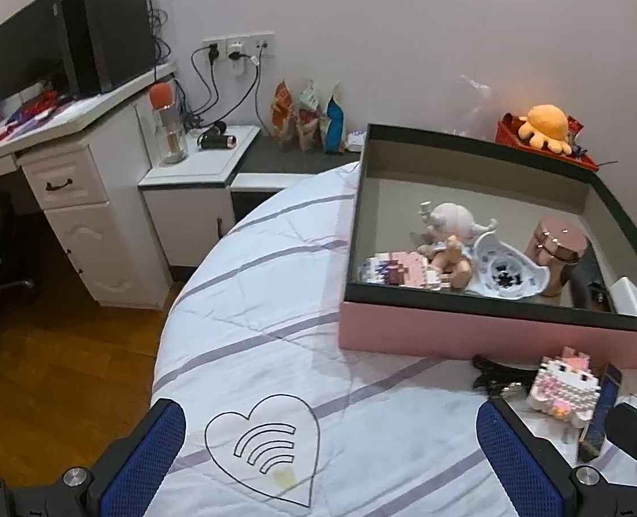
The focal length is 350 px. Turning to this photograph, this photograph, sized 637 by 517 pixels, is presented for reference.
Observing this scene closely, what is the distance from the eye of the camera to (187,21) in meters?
0.902

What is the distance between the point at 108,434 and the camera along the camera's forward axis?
77.1 cm

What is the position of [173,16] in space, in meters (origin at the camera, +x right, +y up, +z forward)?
(-0.473, 0.816, 0.888)

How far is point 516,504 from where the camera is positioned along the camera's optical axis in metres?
0.064

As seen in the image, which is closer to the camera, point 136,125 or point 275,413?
point 275,413

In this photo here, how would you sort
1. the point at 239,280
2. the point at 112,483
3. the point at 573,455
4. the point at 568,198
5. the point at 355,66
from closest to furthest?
the point at 112,483 → the point at 573,455 → the point at 239,280 → the point at 568,198 → the point at 355,66

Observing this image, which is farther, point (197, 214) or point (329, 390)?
point (197, 214)

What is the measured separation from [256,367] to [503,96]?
114.1 cm

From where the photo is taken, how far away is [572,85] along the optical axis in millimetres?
838

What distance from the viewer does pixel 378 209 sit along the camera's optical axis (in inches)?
12.18

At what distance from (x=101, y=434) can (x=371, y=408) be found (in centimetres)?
96.6

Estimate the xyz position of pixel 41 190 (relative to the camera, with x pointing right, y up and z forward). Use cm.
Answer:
(-76.7, 21.8, 74.5)

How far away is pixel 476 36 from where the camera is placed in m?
0.830

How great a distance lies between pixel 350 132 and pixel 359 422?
1081 millimetres

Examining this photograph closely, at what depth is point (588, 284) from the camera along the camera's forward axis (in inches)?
8.74

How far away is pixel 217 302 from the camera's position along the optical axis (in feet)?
0.765

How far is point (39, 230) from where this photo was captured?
1.513 metres

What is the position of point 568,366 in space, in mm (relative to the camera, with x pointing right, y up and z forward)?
(141, -57, 154)

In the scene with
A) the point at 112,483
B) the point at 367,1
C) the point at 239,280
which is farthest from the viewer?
the point at 367,1

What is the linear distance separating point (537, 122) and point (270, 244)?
0.974 m

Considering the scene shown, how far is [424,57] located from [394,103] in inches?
7.39

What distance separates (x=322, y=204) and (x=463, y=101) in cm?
86.2

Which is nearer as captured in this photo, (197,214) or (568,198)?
(568,198)
